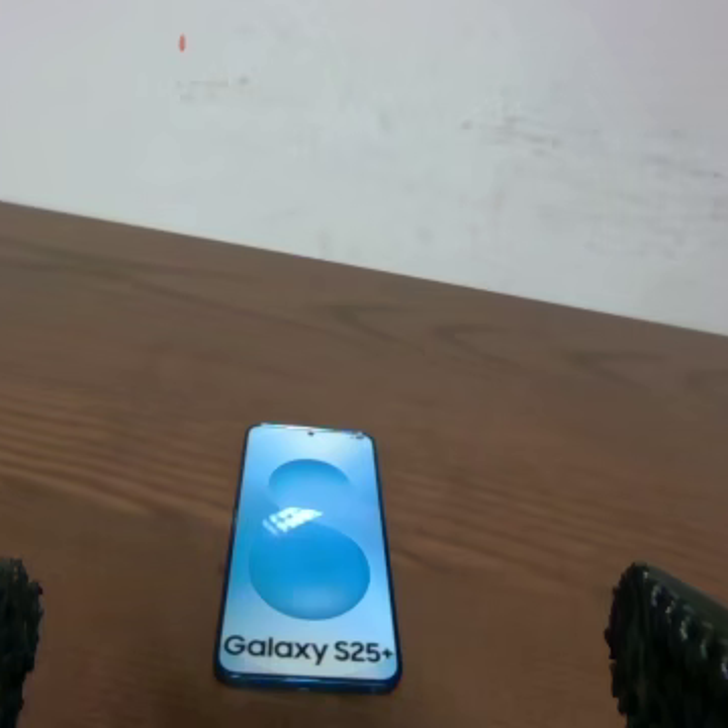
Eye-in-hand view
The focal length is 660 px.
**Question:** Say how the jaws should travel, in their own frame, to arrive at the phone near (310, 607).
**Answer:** left: 8 mm, then down: 145 mm, then forward: 136 mm

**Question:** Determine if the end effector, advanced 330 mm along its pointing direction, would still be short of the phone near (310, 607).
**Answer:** nope

